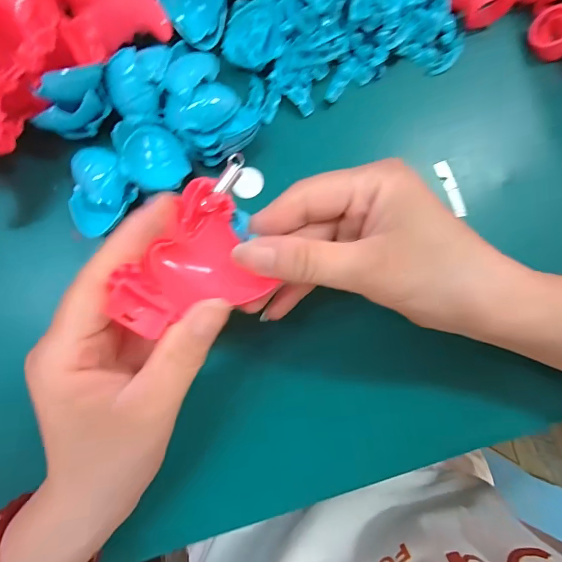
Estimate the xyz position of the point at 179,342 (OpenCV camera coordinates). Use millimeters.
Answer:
(-39, 23, 133)

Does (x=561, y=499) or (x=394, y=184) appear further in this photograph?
(x=561, y=499)

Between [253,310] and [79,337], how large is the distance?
0.078 m

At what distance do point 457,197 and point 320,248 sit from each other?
14.9 cm

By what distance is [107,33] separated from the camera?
0.671 feet

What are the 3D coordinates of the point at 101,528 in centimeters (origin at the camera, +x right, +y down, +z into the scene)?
(-8.0, 11.0, 15.5)

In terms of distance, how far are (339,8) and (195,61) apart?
96mm

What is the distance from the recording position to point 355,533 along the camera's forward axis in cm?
26.9

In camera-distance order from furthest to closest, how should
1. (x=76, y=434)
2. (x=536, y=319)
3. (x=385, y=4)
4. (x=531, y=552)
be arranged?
(x=385, y=4), (x=531, y=552), (x=536, y=319), (x=76, y=434)

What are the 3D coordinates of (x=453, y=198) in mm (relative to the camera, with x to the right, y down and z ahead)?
(116, -56, 249)

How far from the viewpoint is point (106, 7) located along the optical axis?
201mm

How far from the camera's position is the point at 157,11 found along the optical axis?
8.52 inches

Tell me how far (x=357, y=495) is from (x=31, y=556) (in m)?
0.240

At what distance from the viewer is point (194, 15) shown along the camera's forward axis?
9.00 inches

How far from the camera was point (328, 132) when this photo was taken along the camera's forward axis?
276 millimetres

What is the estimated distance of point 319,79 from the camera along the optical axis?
24.4cm

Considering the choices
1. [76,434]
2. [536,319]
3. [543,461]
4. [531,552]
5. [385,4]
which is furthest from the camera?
[543,461]

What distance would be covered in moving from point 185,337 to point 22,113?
179 millimetres

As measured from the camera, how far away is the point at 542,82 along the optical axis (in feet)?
0.853

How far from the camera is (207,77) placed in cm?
21.3

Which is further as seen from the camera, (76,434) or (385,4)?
(385,4)

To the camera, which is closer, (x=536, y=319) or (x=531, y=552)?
(x=536, y=319)

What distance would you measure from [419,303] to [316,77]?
0.579ft
